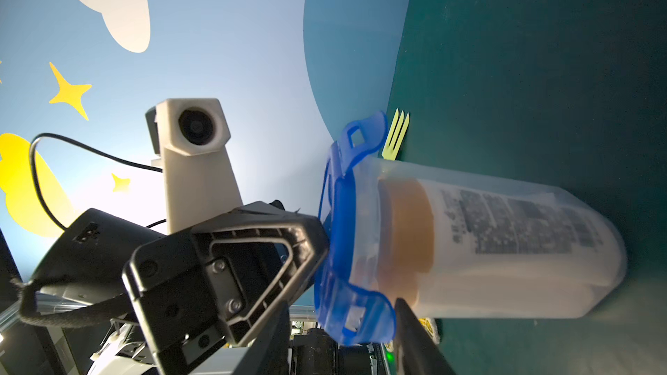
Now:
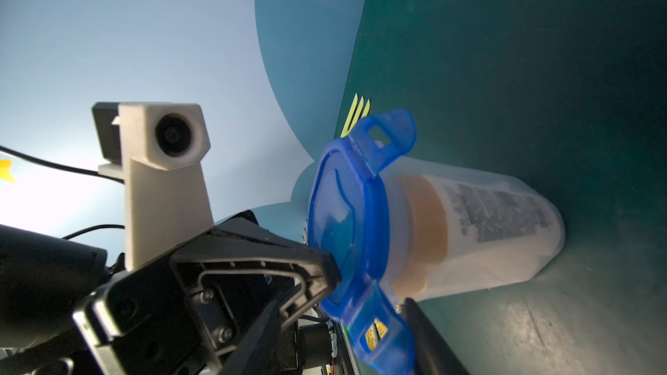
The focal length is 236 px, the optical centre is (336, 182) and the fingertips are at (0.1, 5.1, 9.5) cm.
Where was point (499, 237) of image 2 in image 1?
[509, 250]
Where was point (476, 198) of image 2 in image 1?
[481, 205]
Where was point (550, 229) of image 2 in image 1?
[598, 249]
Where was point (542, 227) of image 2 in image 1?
[583, 246]
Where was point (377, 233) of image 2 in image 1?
[343, 231]
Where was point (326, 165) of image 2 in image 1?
[327, 173]
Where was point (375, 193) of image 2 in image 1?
[344, 192]
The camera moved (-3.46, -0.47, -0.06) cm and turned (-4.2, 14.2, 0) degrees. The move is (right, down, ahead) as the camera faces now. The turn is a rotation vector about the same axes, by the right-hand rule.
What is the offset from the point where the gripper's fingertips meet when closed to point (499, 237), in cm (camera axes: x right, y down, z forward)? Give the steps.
Same point in image 1: (509, 250)
Lens distortion: small
Corrected for the turn = (509, 250) rotated by (4.2, -14.2, 0) degrees = (430, 224)
Disparity in x = 430 - 499 = -69 px
Pixels from centre = 430 - 336 = 94 px
Depth = (focal length * move right - pixels from centre * move ahead) / disparity = (236 * (-3.46) - 94 * (-0.06)) / (-69) = (-816.56 - (-5.64)) / (-69) = -810.92 / (-69) = 11.8 cm
Right of the camera ~ 8.2 cm
Down from the camera ~ 2.6 cm
From the fingertips = (right, down, depth) - fingertips = (8.2, 2.6, 11.8) - (0.1, 5.1, 9.5) = (8.1, -2.5, 2.3) cm
Between the fingers? no
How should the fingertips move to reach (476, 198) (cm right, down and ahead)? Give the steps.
Same point in image 1: (481, 205)
Lens distortion: small
Corrected for the turn = (481, 205) rotated by (4.2, -14.2, 0) degrees = (409, 186)
Disparity in x = 409 - 476 = -67 px
Pixels from centre = 409 - 336 = 73 px
Depth = (focal length * move right - pixels from centre * move ahead) / disparity = (236 * (-3.46) - 73 * (-0.06)) / (-67) = (-816.56 - (-4.38)) / (-67) = -812.18 / (-67) = 12.1 cm
Right of the camera = (x - centre x) * depth / focal length = (476 - 336) * 12.1 / 236 = 7.2 cm
Down from the camera = (y - centre y) * depth / focal length = (198 - 182) * 12.1 / 236 = 0.8 cm
From the fingertips = (right, down, depth) - fingertips = (7.2, 0.8, 12.1) - (0.1, 5.1, 9.5) = (7.1, -4.3, 2.6) cm
Between the fingers? no
